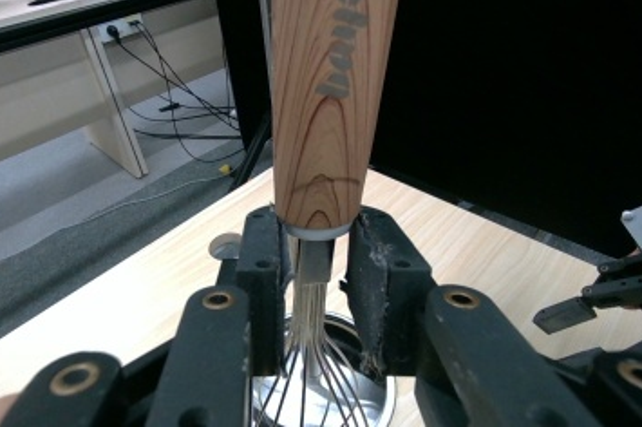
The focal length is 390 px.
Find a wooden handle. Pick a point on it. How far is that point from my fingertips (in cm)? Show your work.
Where the fingertips would meet: pixel (317, 236), depth ≈ 11.4 cm
Wooden handle: pixel (333, 26), depth ≈ 7.1 cm
Forward = object depth − fingertip depth = 7.1 − 11.4 = -4.3 cm
Right of the fingertips ≈ -0.1 cm
Down from the fingertips ≈ -4.1 cm
Total distance = √(forward² + right² + down²) = √((-4.3)² + (-0.1)² + (-4.1)²) = 5.9 cm
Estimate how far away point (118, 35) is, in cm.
132.6
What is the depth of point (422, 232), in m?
0.50
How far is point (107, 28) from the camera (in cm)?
129.5
